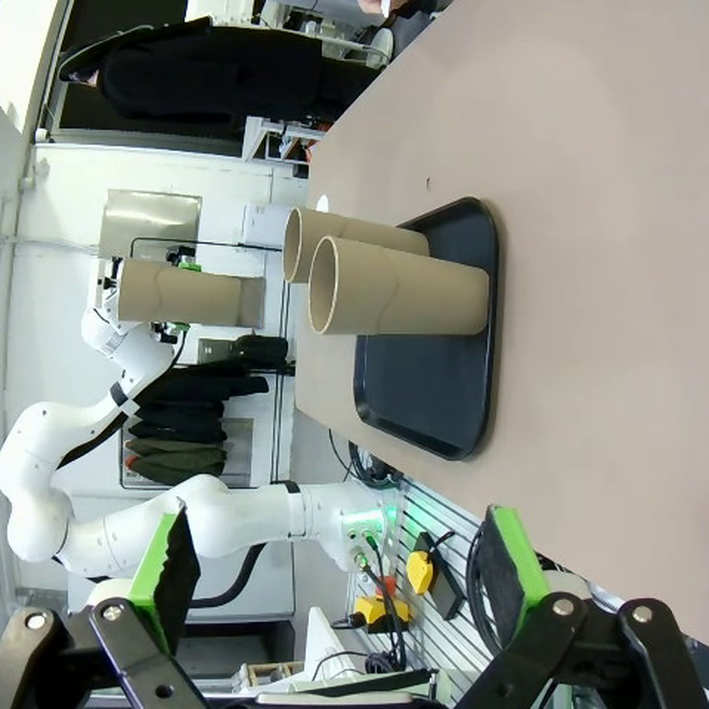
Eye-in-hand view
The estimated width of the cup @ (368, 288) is 71mm.
